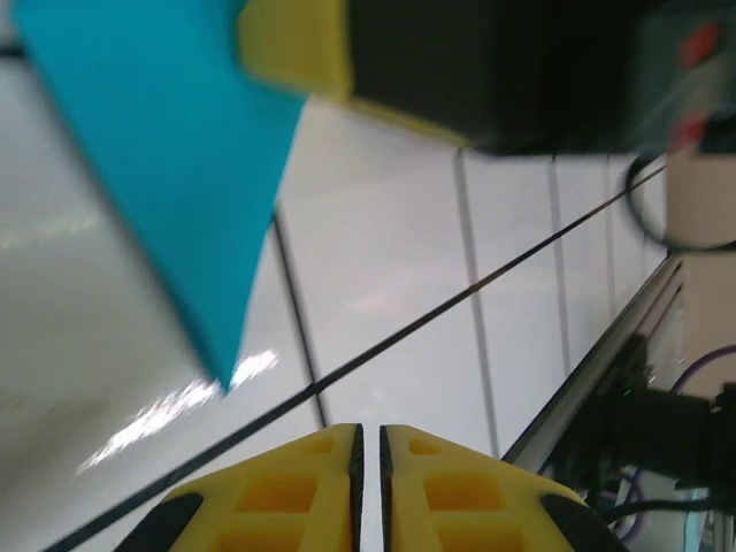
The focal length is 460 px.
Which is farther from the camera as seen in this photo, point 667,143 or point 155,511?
point 667,143

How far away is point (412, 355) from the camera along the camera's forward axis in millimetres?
182

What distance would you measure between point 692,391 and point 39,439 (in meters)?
0.724

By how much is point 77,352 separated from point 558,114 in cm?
11.9

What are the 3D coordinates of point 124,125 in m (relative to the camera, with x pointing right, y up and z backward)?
(-0.054, 0.034, -0.102)

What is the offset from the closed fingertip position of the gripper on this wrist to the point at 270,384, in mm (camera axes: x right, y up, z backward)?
(-30, 3, -41)

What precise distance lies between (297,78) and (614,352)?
36.4 centimetres

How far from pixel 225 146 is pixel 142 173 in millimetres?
23

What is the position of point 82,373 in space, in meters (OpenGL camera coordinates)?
(-0.062, -0.021, -0.099)

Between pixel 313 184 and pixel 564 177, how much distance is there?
0.204 meters

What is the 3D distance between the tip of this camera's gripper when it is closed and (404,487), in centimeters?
2.9

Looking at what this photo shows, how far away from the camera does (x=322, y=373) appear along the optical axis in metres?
0.149

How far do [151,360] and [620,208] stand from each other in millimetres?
381

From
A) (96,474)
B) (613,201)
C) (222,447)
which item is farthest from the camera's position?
(613,201)

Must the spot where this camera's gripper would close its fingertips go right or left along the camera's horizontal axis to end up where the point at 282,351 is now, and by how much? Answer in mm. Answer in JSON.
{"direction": "left", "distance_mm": 27}

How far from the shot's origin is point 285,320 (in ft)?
0.451

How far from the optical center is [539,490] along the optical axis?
64 mm

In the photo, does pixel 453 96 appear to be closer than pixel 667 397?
Yes

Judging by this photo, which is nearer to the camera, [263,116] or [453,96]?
[453,96]

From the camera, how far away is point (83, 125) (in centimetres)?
9.6

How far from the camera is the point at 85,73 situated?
3.76 inches

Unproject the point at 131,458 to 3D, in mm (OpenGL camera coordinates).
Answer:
(-56, -43, -107)

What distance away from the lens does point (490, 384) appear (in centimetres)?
23.0

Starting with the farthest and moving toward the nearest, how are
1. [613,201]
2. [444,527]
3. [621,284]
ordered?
[621,284] → [613,201] → [444,527]

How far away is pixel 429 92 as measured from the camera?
3.85 inches

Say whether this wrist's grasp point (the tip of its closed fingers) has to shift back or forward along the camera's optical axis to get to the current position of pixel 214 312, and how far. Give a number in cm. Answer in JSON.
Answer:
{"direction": "forward", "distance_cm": 2.5}

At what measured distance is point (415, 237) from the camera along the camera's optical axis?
18.0 centimetres
